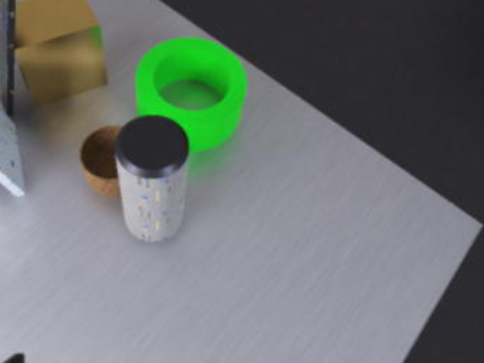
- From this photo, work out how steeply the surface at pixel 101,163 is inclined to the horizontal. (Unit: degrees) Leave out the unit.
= 1
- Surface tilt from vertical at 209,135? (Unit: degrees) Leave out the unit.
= 0
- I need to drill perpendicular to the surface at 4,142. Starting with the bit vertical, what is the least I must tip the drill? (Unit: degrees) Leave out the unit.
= 79
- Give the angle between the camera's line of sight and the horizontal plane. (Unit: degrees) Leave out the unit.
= 62
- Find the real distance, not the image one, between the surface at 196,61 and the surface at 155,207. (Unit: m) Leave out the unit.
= 0.20
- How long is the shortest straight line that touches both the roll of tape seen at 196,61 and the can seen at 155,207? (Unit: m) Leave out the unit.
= 0.05
